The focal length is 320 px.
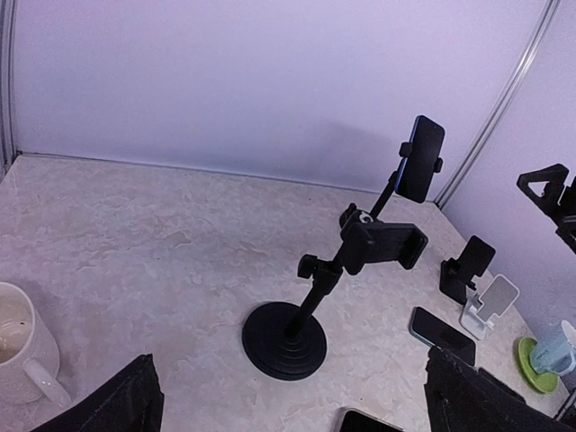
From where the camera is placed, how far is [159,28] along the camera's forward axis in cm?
44.0

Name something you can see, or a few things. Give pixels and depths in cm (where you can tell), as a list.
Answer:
- cream mug [23, 346]
- dark phone [422, 157]: 50.9 cm

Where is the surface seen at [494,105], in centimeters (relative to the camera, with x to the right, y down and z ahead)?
(62.2, -33.6, 78.3)

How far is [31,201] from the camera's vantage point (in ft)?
1.288

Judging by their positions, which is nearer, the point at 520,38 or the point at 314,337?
the point at 314,337

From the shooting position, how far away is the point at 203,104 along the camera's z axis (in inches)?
22.08

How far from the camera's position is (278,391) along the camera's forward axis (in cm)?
33.4

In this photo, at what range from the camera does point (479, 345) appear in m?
0.506

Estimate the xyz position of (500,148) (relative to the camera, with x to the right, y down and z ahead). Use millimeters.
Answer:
(641, -205, 801)

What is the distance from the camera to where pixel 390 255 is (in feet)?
0.860

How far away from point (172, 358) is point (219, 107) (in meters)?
0.449

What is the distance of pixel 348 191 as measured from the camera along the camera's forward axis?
2.563 feet

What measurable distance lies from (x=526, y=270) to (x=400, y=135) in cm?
52.0

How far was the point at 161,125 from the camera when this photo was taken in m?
0.560

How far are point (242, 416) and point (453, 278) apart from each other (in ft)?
1.755

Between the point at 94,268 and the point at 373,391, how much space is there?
0.405 metres

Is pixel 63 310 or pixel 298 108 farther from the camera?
pixel 298 108

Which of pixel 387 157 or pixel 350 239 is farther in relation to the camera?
pixel 387 157
